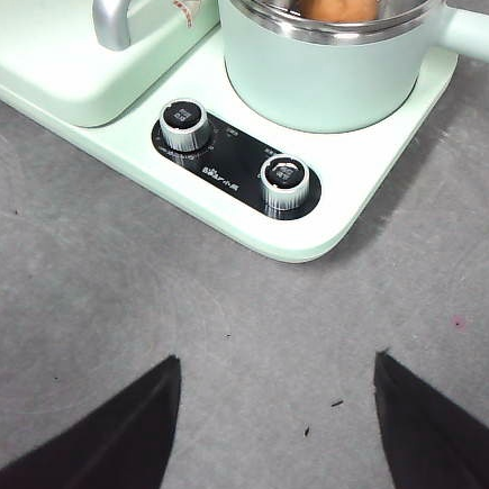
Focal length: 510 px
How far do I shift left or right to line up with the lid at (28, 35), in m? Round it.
Left: 0.18 m.
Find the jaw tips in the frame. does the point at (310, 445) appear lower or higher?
Lower.
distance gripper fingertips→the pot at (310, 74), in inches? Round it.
10 in.
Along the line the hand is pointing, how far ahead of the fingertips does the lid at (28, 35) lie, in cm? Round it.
29 cm.
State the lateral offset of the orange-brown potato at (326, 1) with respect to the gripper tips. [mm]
Right: 32 mm.
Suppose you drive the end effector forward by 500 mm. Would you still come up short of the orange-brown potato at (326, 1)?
No.
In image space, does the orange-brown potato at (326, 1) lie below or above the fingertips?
Above.
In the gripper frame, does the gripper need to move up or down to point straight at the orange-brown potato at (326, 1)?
Up.
